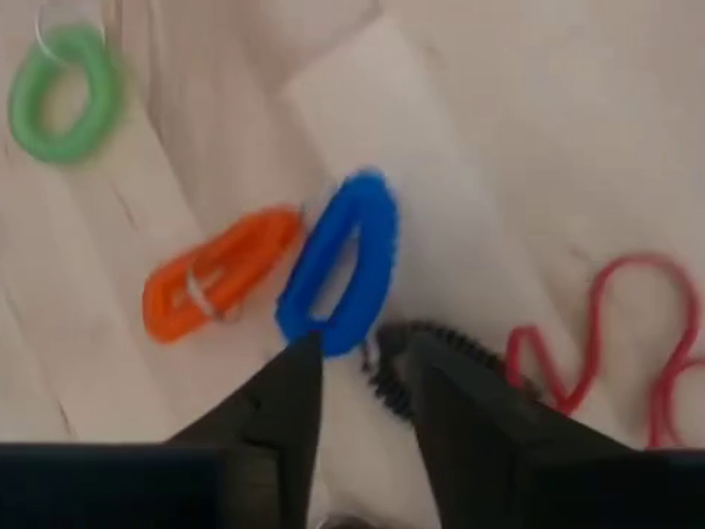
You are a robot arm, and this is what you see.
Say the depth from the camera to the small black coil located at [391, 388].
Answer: Around 14.9 centimeters.
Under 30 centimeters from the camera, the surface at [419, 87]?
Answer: Yes.
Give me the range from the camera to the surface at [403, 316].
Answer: Around 15.3 centimeters.
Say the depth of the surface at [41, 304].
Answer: Around 19.1 centimeters.
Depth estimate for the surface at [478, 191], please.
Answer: Around 14.6 centimeters.
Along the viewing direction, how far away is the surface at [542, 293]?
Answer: Around 14.2 centimeters.
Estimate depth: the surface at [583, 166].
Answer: Around 13.9 centimeters.
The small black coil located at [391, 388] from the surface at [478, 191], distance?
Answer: Around 6.6 centimeters.
